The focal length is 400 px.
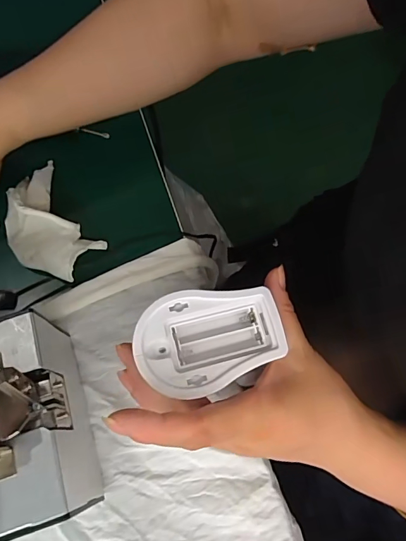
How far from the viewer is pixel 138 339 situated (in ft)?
0.779

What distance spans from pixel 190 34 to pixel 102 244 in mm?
184

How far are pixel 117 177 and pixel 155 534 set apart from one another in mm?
303

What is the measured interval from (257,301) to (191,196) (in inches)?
24.98

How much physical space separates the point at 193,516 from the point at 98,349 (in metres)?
0.142

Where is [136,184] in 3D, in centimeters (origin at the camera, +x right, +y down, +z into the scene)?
(-6.4, -8.4, 39.3)

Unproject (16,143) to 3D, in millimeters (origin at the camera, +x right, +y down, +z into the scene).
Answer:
(-154, -105, 333)

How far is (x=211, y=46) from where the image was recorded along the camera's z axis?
32.3 centimetres

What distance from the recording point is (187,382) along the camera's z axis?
23.4cm

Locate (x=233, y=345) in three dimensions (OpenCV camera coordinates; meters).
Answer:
(0.019, 0.048, 0.257)

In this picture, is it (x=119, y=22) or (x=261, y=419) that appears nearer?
(x=261, y=419)

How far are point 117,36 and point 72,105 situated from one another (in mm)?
65

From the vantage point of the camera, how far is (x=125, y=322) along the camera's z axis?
0.341m

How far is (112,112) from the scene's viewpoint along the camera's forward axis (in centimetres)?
35.4

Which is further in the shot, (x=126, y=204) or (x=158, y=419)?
(x=126, y=204)

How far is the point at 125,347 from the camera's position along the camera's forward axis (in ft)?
0.830

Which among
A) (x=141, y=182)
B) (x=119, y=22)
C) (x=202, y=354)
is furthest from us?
(x=141, y=182)

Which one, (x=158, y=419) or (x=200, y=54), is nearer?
(x=158, y=419)

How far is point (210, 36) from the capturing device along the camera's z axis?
31.6 cm

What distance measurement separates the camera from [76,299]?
34.3 cm

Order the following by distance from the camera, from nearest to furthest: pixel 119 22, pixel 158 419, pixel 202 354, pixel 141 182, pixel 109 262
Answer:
pixel 158 419, pixel 202 354, pixel 119 22, pixel 109 262, pixel 141 182

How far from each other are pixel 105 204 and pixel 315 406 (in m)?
0.262

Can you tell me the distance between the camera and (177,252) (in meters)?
0.361
